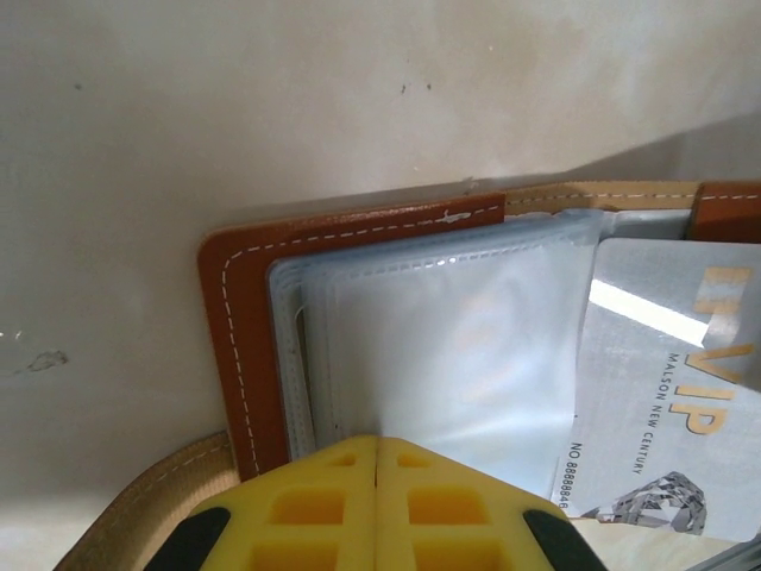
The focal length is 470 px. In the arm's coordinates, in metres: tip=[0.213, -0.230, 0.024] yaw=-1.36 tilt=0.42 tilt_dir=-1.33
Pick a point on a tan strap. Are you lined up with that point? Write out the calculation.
Tan strap: at (131, 524)
Where the gripper would land: (353, 421)
Gap right in the picture ≈ -0.045 m
Gap up in the picture ≈ 0.001 m
Picture right, in the arm's axes = (cos(yaw), sin(yaw)) = (cos(-1.36), sin(-1.36)) = (0.209, -0.978)
Picture up, in the arm's axes = (-sin(yaw), cos(yaw)) = (0.978, 0.209)
Move = gap right × picture right + gap up × picture up = -0.045 × (0.209, -0.978) + 0.001 × (0.978, 0.209) = (-0.008, 0.044) m
Goal = tip + move = (0.213, -0.230) + (-0.008, 0.044) = (0.205, -0.186) m
Length of the move = √((-0.008)² + 0.044²) = 0.045 m
Lined up (within 0.02 m)? 0.045 ≥ 0.02, so no
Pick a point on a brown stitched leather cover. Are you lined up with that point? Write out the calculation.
Brown stitched leather cover: at (238, 321)
Where the gripper would land: (353, 421)
Gap right in the picture ≈ -0.022 m
Gap up in the picture ≈ 0.031 m
Picture right, in the arm's axes = (cos(yaw), sin(yaw)) = (cos(-1.36), sin(-1.36)) = (0.209, -0.978)
Picture up, in the arm's axes = (-sin(yaw), cos(yaw)) = (0.978, 0.209)
Move = gap right × picture right + gap up × picture up = -0.022 × (0.209, -0.978) + 0.031 × (0.978, 0.209) = (0.026, 0.028) m
Goal = tip + move = (0.213, -0.230) + (0.026, 0.028) = (0.239, -0.202) m
Length of the move = √(0.026² + 0.028²) = 0.038 m
Lined up (within 0.02 m)? 0.038 ≥ 0.02, so no
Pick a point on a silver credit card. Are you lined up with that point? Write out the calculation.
Silver credit card: at (672, 393)
Where the gripper would land: (353, 421)
Gap right in the picture ≈ 0.070 m
Gap up in the picture ≈ 0.003 m
Picture right, in the arm's axes = (cos(yaw), sin(yaw)) = (cos(-1.36), sin(-1.36)) = (0.209, -0.978)
Picture up, in the arm's axes = (-sin(yaw), cos(yaw)) = (0.978, 0.209)
Move = gap right × picture right + gap up × picture up = 0.070 × (0.209, -0.978) + 0.003 × (0.978, 0.209) = (0.018, -0.068) m
Goal = tip + move = (0.213, -0.230) + (0.018, -0.068) = (0.231, -0.298) m
Length of the move = √(0.018² + (-0.068)²) = 0.070 m
Lined up (within 0.02 m)? 0.070 ≥ 0.02, so no
